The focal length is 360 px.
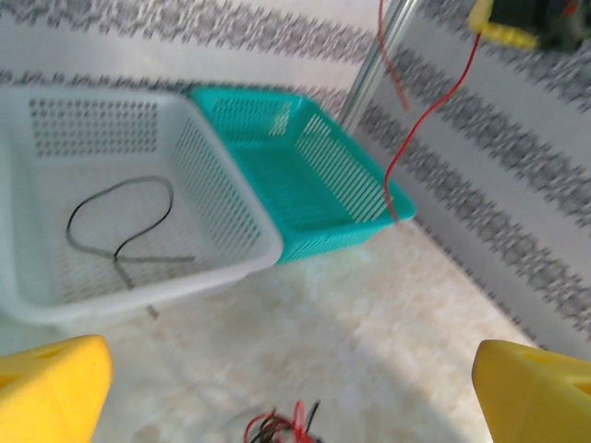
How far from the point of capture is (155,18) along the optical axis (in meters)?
0.521

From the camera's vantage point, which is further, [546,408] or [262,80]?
[262,80]

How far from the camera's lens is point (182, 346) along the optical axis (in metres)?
0.402

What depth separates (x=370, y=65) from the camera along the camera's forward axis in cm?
80.2

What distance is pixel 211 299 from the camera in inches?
18.00

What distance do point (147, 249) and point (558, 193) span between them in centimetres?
64.6

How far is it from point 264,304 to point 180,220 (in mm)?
172

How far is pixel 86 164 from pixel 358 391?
1.610 ft

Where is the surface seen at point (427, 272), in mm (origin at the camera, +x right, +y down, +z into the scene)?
(243, 85, 638)

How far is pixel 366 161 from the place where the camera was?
633 mm

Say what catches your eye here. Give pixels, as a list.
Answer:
- red cable [431, 110]

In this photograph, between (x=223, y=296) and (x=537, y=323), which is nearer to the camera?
(x=223, y=296)

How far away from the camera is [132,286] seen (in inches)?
16.68

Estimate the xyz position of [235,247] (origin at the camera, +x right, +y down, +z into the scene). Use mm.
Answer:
(-68, 30, 464)

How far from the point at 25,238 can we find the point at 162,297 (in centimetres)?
17.6

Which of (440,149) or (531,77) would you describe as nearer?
(531,77)

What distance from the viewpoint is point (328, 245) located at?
53.0 centimetres

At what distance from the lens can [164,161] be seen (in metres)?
0.589
